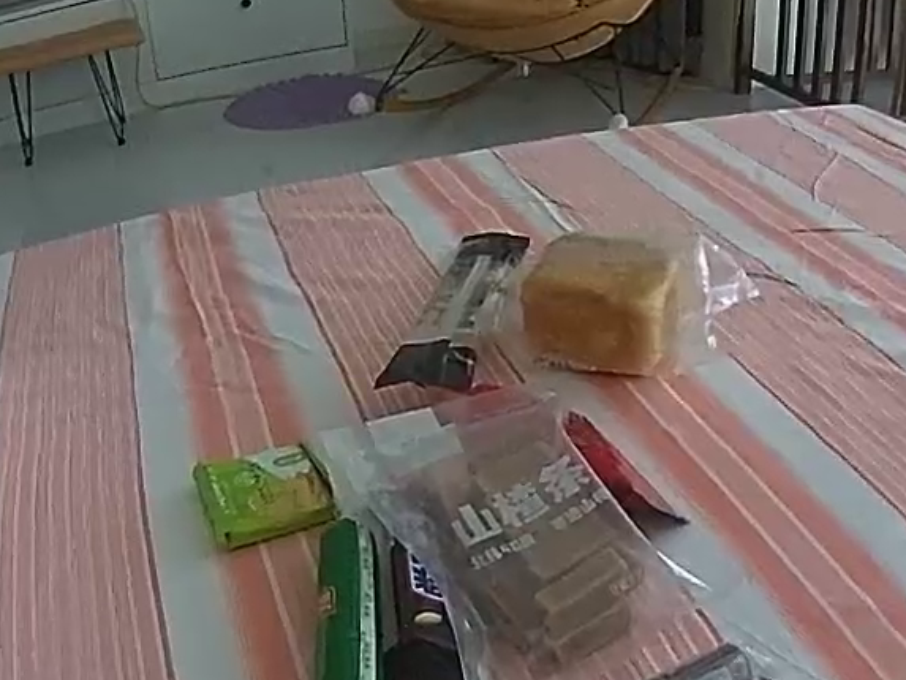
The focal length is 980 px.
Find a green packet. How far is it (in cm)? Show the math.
Position in the image: (253, 497)
Edge pixels: (202, 509), (325, 477)
Apparent size = √((325 − 202)² + (509 − 477)²) = 127 px
Real size ≈ 5.4 cm
Depth = focal length × real size ÷ apparent size = 980 × 5.4 ÷ 127 = 41.7 cm
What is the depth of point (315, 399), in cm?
47.6
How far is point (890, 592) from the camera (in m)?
0.349
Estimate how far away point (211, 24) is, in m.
2.562
